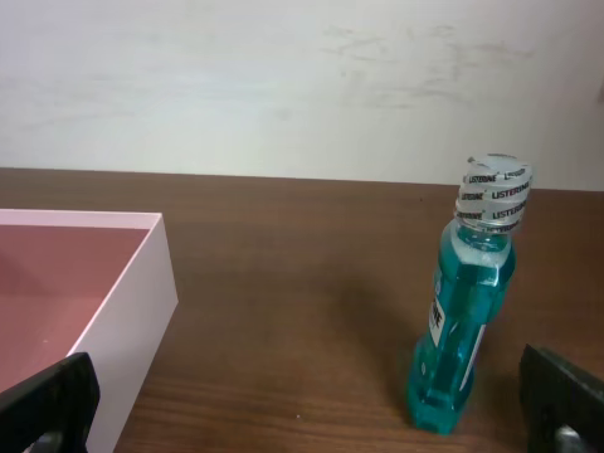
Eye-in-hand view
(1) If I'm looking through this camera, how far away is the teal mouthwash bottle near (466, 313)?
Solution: 21.2 cm
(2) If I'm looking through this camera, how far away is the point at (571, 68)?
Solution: 52.8 cm
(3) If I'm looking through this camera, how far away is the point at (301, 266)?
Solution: 43.0 cm
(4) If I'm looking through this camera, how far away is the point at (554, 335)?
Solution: 34.7 cm
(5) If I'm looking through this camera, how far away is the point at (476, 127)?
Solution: 57.5 cm
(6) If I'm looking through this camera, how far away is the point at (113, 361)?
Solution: 24.8 cm
